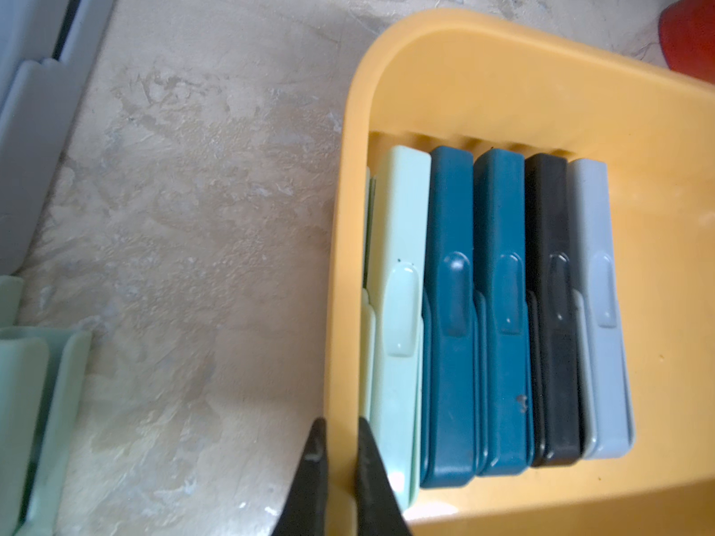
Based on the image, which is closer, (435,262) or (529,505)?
(435,262)

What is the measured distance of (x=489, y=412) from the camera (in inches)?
5.21

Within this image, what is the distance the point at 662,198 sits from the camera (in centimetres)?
20.9

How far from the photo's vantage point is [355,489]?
7.6 cm

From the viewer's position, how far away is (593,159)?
0.175m

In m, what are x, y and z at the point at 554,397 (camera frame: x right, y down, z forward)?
(0.088, 0.055, 0.140)

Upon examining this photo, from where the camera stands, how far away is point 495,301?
138 mm

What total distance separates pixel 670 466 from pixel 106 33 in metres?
0.384

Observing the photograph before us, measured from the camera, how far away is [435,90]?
12.9 cm

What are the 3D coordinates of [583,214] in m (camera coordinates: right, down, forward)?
(0.115, -0.026, 0.157)

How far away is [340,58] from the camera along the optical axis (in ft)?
0.566

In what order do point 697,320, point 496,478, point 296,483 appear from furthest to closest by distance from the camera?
point 697,320 > point 496,478 > point 296,483

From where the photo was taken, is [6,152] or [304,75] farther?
[304,75]

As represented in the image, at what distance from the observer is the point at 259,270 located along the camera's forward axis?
14.5cm

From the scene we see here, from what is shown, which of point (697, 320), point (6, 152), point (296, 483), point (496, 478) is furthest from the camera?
point (697, 320)

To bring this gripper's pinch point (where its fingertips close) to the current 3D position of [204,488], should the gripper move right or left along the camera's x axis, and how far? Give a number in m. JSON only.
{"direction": "left", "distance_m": 0.062}

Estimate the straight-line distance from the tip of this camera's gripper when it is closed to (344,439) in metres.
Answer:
0.021

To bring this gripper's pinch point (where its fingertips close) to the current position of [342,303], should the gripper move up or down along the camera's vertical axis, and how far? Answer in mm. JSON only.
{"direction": "up", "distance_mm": 40}

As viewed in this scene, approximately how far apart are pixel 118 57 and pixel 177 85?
2.8 cm

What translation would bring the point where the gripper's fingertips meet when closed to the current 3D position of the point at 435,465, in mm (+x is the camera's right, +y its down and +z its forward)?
(35, 25, 26)

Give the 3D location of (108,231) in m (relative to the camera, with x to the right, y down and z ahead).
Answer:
(-0.111, -0.015, 0.129)

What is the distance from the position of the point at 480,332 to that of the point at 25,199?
19.7 centimetres

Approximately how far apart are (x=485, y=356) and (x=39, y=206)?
0.660ft

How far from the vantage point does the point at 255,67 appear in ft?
0.517

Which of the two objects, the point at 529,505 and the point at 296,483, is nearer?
the point at 296,483

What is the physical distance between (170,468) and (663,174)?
304 mm

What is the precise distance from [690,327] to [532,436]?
0.171m
